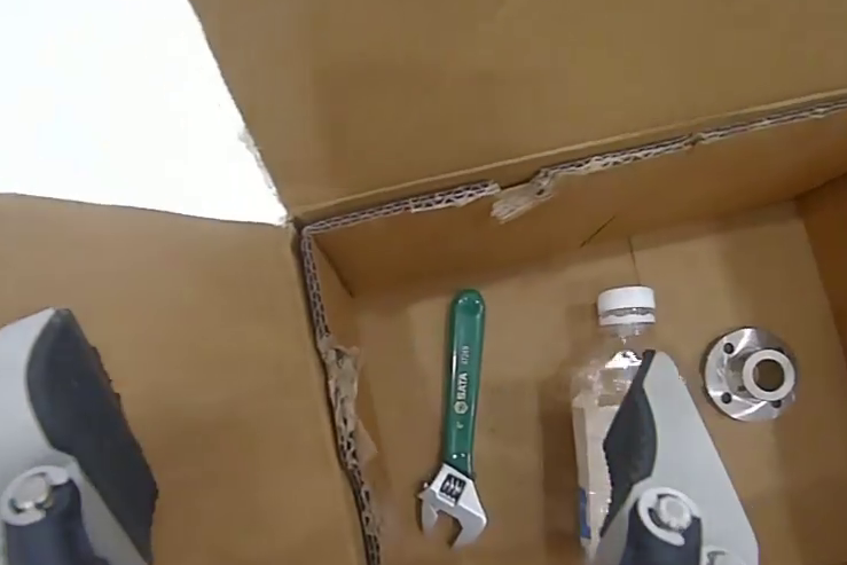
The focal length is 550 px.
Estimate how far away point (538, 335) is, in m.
0.342
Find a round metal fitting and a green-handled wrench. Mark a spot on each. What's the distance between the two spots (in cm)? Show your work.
Round metal fitting: at (749, 368), depth ≈ 31.6 cm
Green-handled wrench: at (448, 494), depth ≈ 32.4 cm
Offset across the image ≈ 19.2 cm
Depth offset = 32.4 - 31.6 = 0.8 cm
Total distance = √(offset across the image² + depth offset²) = √(19.2² + 0.8²) = 19.2 cm
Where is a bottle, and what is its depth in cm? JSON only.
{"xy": [627, 310], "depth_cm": 30.4}
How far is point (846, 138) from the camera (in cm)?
23.2
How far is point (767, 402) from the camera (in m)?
0.317
